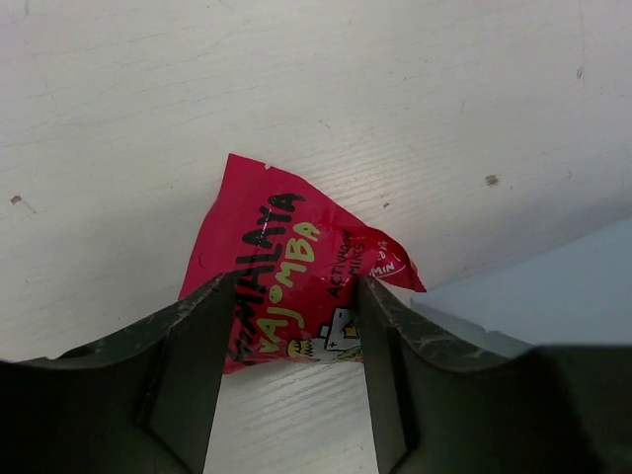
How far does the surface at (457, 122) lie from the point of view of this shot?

Around 18.2 centimeters.

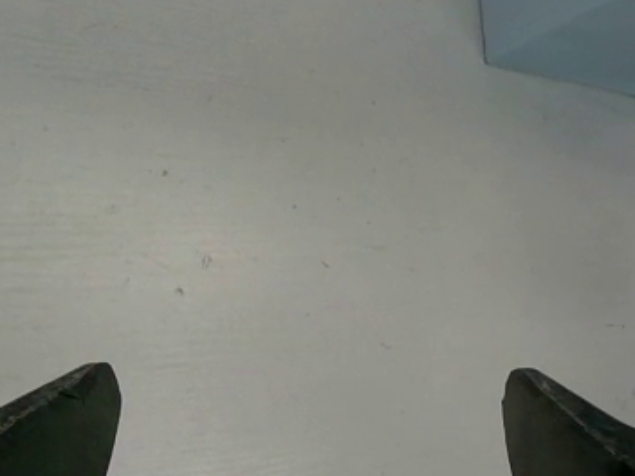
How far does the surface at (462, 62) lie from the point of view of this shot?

Around 45.0 centimeters.

